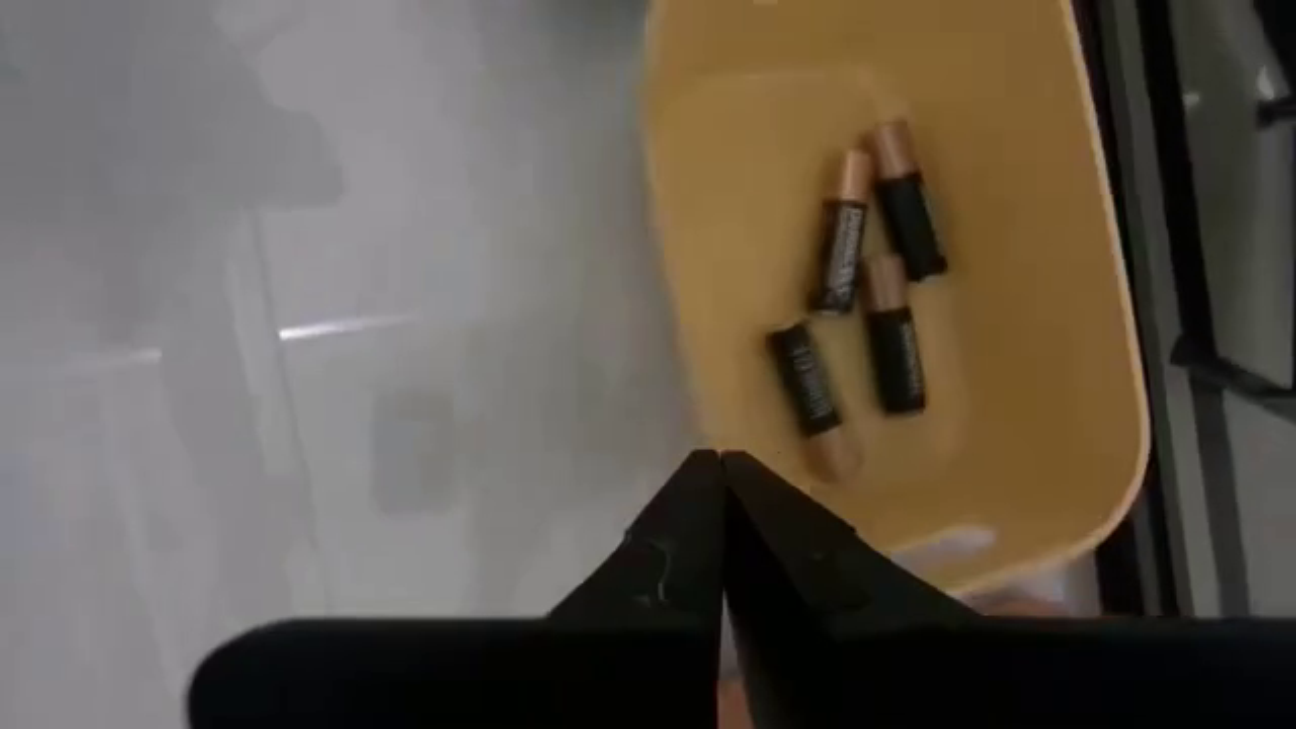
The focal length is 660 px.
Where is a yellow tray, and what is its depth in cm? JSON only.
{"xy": [993, 489], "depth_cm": 19.0}
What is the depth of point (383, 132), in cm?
18.4
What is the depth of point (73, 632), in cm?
17.3
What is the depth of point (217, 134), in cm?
17.7
